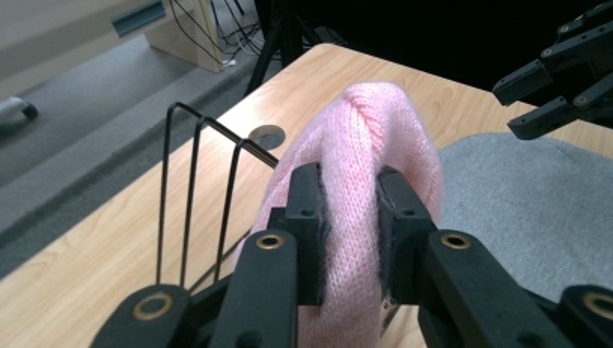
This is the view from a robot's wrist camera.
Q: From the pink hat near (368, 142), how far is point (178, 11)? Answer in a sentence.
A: The distance from the pink hat near (368, 142) to point (178, 11) is 150 cm.
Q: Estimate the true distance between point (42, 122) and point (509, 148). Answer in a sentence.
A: The Euclidean distance from point (42, 122) to point (509, 148) measures 175 cm.
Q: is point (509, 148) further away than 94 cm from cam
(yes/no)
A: No.
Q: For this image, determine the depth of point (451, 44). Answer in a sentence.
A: Measured from the camera, point (451, 44) is 124 cm away.
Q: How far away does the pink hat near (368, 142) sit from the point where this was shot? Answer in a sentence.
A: Relative to the camera, the pink hat near (368, 142) sits at a depth of 10 cm.
